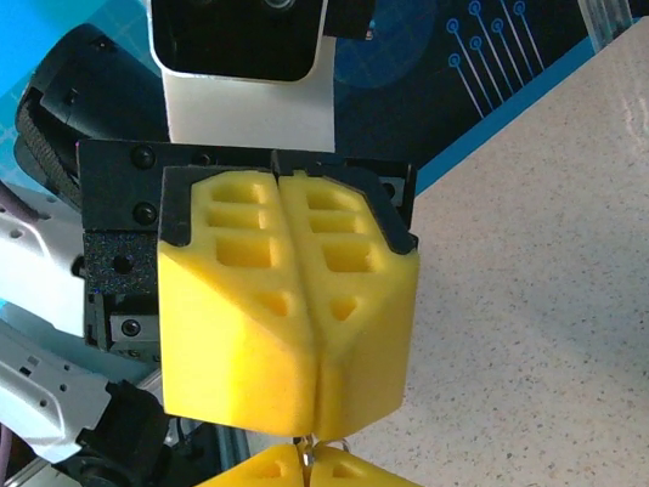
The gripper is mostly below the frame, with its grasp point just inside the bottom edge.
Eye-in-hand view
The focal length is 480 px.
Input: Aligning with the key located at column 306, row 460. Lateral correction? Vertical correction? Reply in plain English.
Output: Correction is 0.0 cm left and 1.0 cm up.
